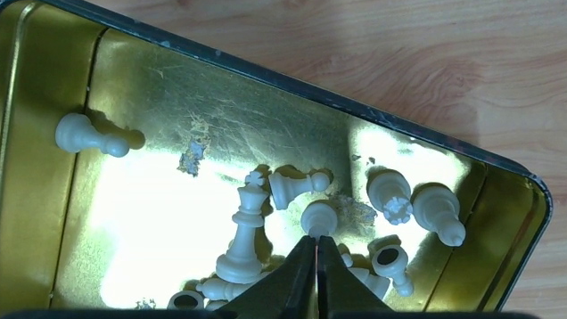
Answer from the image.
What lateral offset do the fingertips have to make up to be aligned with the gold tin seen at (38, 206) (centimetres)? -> Left 10.9 centimetres
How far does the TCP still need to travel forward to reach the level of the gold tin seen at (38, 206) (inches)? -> Approx. 0.4 inches
